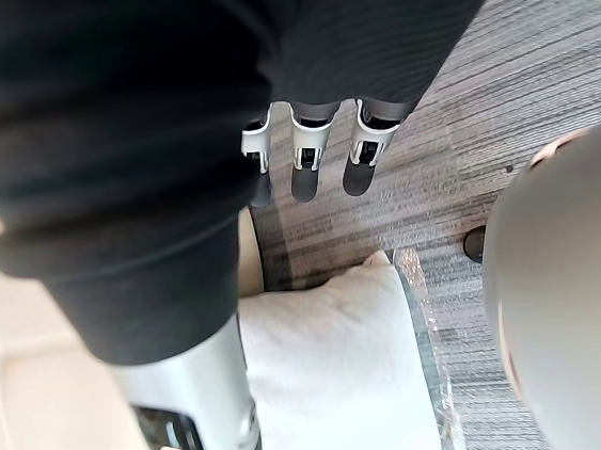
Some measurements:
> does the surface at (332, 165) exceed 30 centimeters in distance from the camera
Yep
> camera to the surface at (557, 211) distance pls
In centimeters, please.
10.6
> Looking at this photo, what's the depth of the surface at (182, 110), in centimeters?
5.1
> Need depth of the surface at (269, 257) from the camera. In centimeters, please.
68.3
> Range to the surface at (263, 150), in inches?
5.8
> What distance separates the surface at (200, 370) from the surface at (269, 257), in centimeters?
61.7
